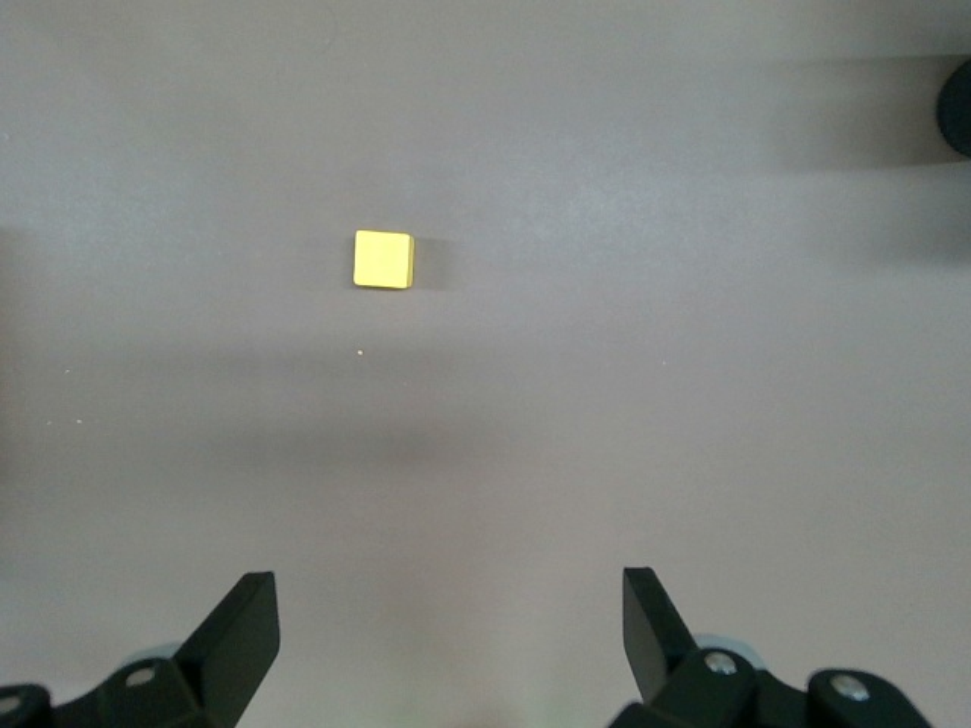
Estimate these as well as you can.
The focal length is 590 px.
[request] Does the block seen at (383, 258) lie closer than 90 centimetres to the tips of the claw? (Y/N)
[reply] Y
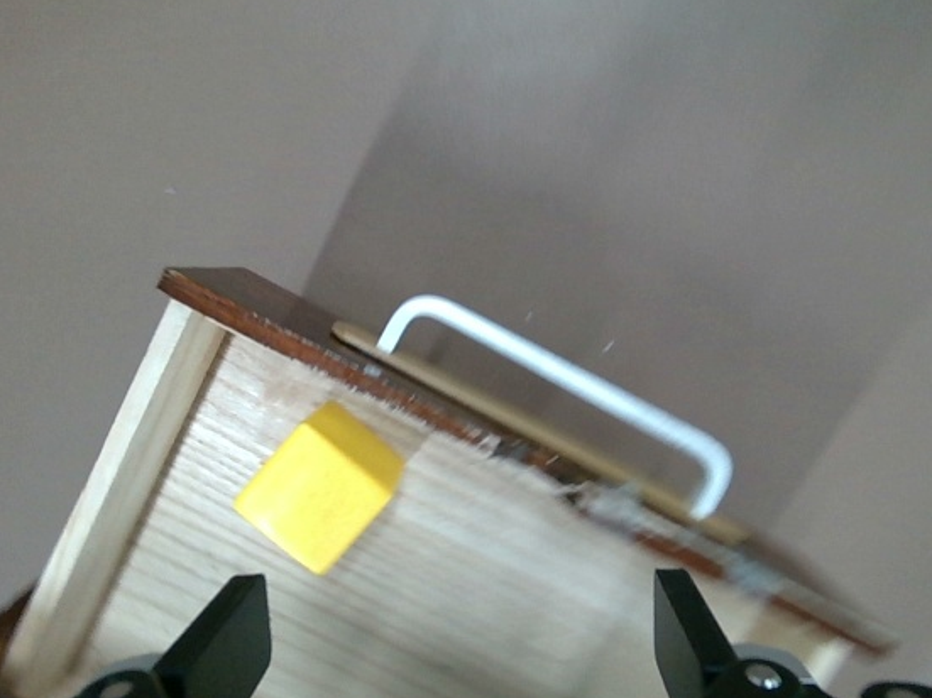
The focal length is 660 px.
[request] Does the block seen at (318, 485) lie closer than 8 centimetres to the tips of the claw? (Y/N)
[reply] N
